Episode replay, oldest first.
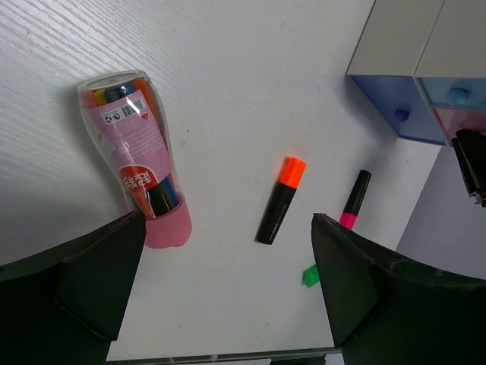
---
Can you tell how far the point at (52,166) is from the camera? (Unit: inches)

around 8in

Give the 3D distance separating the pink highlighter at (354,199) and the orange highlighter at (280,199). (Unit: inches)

around 7in

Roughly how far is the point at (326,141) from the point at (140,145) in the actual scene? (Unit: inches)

around 11in

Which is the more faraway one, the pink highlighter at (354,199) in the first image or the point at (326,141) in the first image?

the pink highlighter at (354,199) in the first image

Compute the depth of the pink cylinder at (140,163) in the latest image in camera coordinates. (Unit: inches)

around 7in

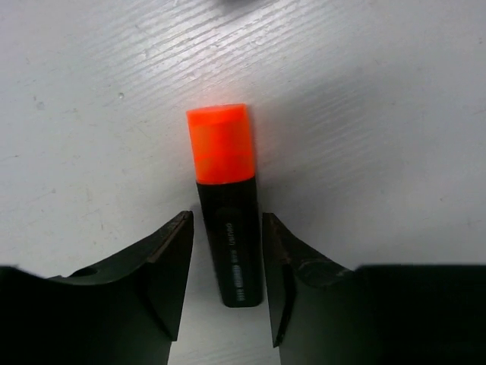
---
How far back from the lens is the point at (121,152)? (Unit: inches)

around 6in

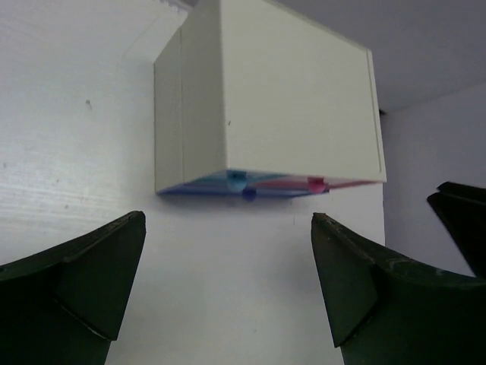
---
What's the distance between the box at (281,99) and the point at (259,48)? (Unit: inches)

around 2in

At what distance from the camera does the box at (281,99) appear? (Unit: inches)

around 11in

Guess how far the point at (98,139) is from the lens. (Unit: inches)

around 13in

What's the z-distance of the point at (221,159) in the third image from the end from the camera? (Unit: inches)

around 11in

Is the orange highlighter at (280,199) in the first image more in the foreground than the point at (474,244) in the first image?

yes

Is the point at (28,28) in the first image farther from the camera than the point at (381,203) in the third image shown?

no

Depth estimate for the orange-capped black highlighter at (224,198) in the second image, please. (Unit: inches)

around 5in

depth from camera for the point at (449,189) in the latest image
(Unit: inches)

around 12in

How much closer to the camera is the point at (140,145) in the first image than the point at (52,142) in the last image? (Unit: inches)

5in

